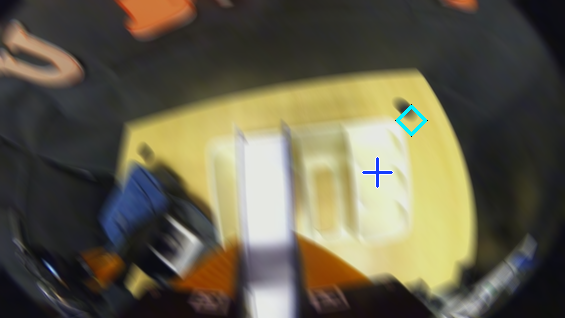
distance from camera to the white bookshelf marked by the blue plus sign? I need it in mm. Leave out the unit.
312
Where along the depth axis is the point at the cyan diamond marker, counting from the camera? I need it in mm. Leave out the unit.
479
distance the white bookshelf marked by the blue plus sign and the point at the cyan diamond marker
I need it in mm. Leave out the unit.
295
